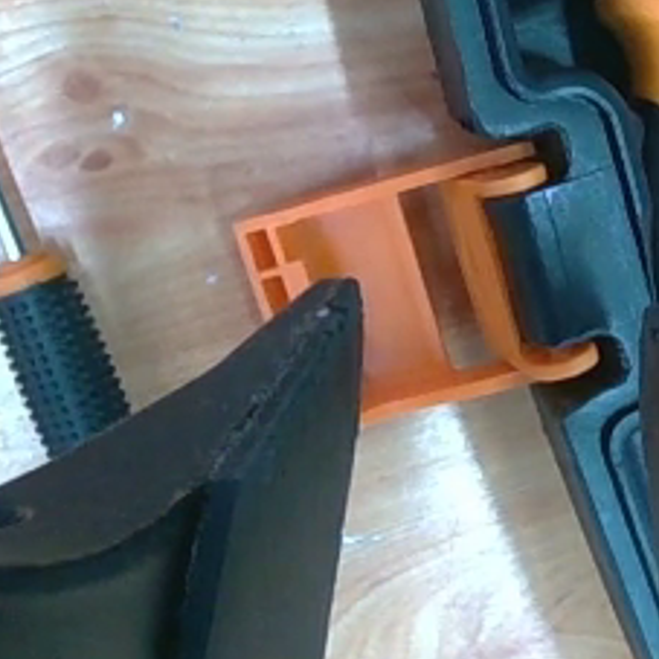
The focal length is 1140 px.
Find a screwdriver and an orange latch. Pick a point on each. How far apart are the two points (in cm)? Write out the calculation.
Screwdriver: pixel (68, 384), depth ≈ 16.3 cm
Orange latch: pixel (352, 233), depth ≈ 17.6 cm
Gap across the image ≈ 4.5 cm
Depth gap = 17.6 − 16.3 = 1.3 cm
Total distance = √(gap across the image² + depth gap²) = √(4.5² + 1.3²) = 4.7 cm
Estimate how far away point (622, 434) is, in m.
0.164
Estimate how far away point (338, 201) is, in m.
0.171
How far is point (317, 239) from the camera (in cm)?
17.5
